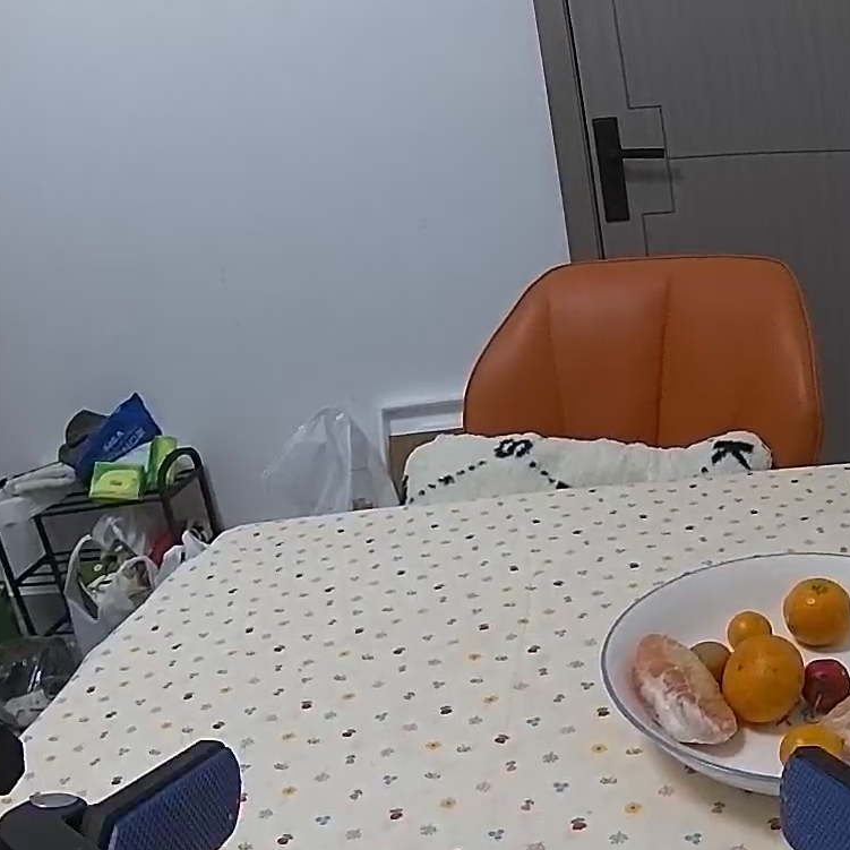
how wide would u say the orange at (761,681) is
I'd estimate 39 mm.

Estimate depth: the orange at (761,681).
Close to 387 mm.

